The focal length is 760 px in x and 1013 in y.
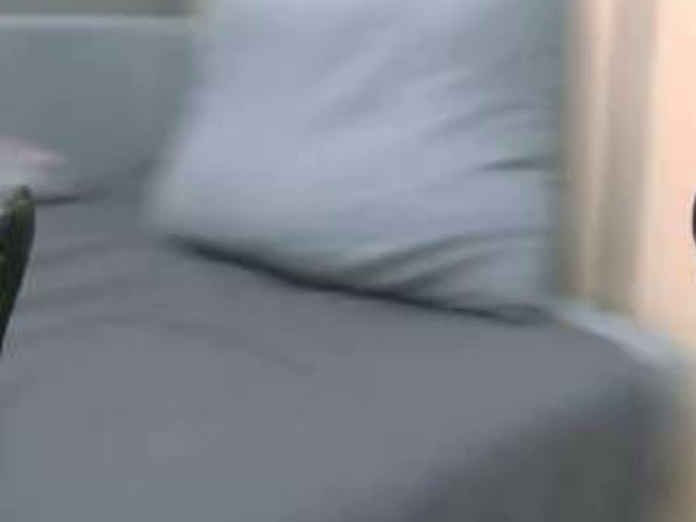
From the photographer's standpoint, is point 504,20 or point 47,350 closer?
point 47,350

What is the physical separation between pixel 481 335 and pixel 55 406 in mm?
502

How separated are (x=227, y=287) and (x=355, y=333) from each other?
21.6cm

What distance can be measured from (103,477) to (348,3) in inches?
28.59

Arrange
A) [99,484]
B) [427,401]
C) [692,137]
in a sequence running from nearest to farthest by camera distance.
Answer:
[99,484], [427,401], [692,137]

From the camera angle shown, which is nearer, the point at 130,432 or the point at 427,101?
the point at 130,432

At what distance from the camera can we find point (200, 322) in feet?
3.040

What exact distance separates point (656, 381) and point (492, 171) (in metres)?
0.276

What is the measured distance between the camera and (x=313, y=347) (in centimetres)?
88.3

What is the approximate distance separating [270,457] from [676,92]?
64.4cm

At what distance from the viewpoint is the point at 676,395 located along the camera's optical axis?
0.949 metres

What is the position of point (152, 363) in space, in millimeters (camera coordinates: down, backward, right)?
(82, -809, -212)

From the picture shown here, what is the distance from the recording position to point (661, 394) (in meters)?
0.916

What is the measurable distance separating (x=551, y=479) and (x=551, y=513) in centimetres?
2.5

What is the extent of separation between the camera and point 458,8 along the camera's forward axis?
3.538 ft

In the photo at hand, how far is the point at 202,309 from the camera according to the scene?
97.0cm

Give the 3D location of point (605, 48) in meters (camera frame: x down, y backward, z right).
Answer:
(-0.220, -1.049, 0.351)

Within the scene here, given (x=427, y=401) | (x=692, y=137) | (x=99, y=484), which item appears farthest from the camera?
(x=692, y=137)

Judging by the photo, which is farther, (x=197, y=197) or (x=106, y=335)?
(x=197, y=197)

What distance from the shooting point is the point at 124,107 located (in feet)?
5.435

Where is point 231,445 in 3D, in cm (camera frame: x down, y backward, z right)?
(12.3, -67.9, -10.6)

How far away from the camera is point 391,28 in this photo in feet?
3.661

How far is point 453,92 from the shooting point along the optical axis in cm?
105.3
